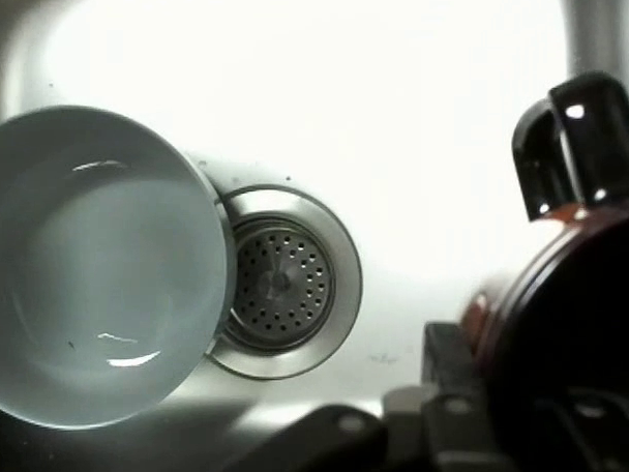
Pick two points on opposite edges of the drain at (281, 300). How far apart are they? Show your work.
Physical size ≈ 8.1 cm
Endpoints: (277, 350), (288, 221)
Size in pixels = √((288 − 277)² + (350 − 221)²) = 129 px
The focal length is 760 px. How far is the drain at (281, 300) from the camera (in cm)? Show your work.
Depth = focal length × physical size / size in pixels = 760 × 8.1 / 129 = 47.7 cm
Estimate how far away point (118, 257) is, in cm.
48.2
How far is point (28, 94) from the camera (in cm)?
48.5
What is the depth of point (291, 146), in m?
0.462
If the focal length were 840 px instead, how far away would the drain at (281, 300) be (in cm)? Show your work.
Depth = focal length × physical size / size in pixels = 840 × 8.1 / 129 = 52.7 cm
